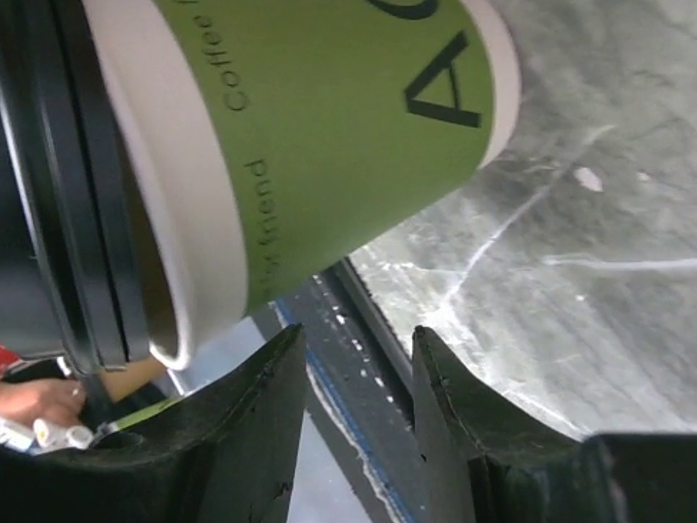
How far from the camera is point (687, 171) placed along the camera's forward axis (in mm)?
128

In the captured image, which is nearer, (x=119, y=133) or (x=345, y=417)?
(x=119, y=133)

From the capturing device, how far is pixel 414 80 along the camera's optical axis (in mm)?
130

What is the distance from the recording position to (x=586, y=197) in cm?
15.3

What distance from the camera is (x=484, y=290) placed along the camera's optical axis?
202 millimetres

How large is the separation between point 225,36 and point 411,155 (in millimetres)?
50

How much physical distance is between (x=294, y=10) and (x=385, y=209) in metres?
0.049

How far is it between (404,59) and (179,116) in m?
0.057

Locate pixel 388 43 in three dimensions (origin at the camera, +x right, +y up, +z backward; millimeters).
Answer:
(9, 49, -127)

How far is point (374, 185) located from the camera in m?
0.129

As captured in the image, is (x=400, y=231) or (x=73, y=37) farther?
(x=400, y=231)

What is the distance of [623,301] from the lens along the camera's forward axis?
0.155 metres

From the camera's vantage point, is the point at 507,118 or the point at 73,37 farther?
the point at 507,118

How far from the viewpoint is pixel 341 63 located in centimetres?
11.8

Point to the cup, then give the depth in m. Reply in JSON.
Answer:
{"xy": [327, 85], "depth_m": 0.115}

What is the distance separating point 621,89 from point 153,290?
0.380 feet

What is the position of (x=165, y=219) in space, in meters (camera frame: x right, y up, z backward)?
(-0.030, 0.007, -0.094)

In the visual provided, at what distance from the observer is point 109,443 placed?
0.076 meters
